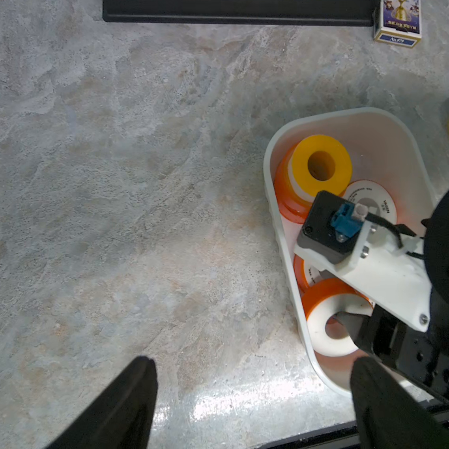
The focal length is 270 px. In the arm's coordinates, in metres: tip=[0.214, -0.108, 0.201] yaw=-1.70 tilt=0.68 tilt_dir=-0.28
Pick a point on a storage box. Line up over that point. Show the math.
Storage box: pixel (397, 17)
Where the gripper would land: (234, 304)
Gap right in the image ≈ 0.215 m
Gap up in the image ≈ 0.345 m
Image right, in the arm's axes = (cos(yaw), sin(yaw)) = (cos(-1.70), sin(-1.70)) = (-0.129, -0.992)
Image up, in the arm's axes = (-sin(yaw), cos(yaw)) = (0.992, -0.129)
Move = gap right × image right + gap up × image up = 0.215 × (-0.129, -0.992) + 0.345 × (0.992, -0.129) = (0.315, -0.258) m
Target = tip + move = (0.214, -0.108) + (0.315, -0.258) = (0.529, -0.366) m
Distance to move = √(0.315² + (-0.258)²) = 0.407 m
Lined up before the move (within 0.02 m)? 0.407 ≥ 0.02, so no
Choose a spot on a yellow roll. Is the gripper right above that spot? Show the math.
Yellow roll: pixel (320, 160)
Where the gripper would land: (234, 304)
Gap right in the image ≈ 0.082 m
Gap up in the image ≈ 0.132 m
Image right, in the arm's axes = (cos(yaw), sin(yaw)) = (cos(-1.70), sin(-1.70)) = (-0.129, -0.992)
Image up, in the arm's axes = (-sin(yaw), cos(yaw)) = (0.992, -0.129)
Move = gap right × image right + gap up × image up = 0.082 × (-0.129, -0.992) + 0.132 × (0.992, -0.129) = (0.120, -0.098) m
Target = tip + move = (0.214, -0.108) + (0.120, -0.098) = (0.334, -0.206) m
Distance to move = √(0.120² + (-0.098)²) = 0.155 m
Lined up (within 0.02 m)? 0.155 ≥ 0.02, so no
